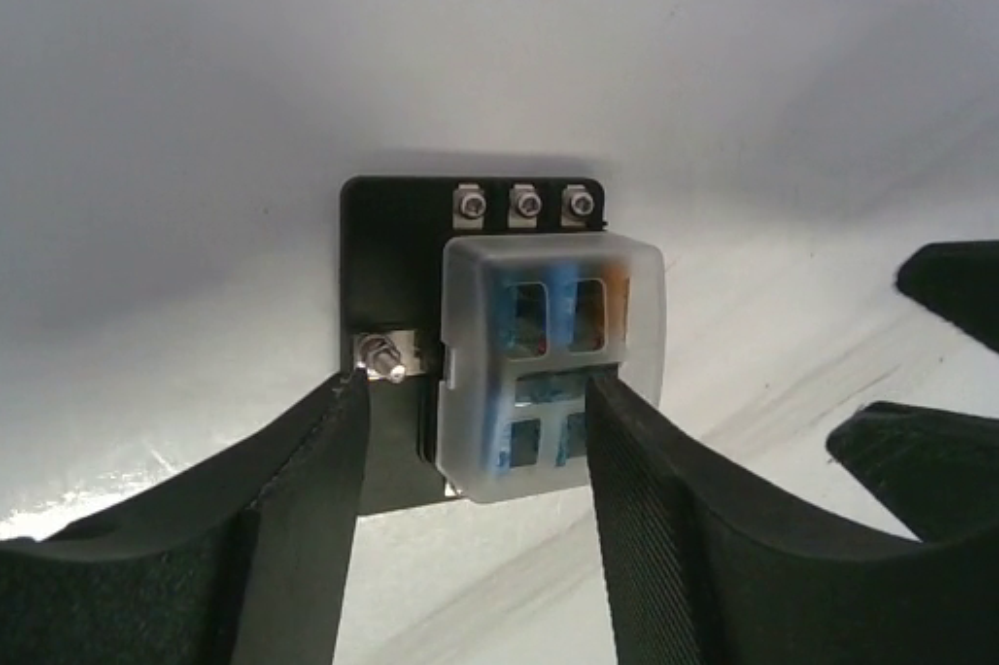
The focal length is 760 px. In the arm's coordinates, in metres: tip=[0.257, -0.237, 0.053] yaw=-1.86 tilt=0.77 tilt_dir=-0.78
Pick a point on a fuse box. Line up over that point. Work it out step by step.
Fuse box: at (525, 333)
Spot straight below the gripper: (380, 327)
Offset right in the image ≈ 0.026 m
Offset up in the image ≈ 0.003 m
Image right, in the arm's axes = (cos(yaw), sin(yaw)) = (cos(-1.86), sin(-1.86)) = (-0.285, -0.958)
Image up, in the arm's axes = (-sin(yaw), cos(yaw)) = (0.958, -0.285)
Move = offset right · image right + offset up · image up = 0.026 · (-0.285, -0.958) + 0.003 · (0.958, -0.285) = (-0.005, -0.026) m
Target = tip + move = (0.257, -0.237) + (-0.005, -0.026) = (0.252, -0.263) m
Length of the move = √((-0.005)² + (-0.026)²) = 0.026 m
Already lined up (within 0.02 m)? 0.026 ≥ 0.02, so no
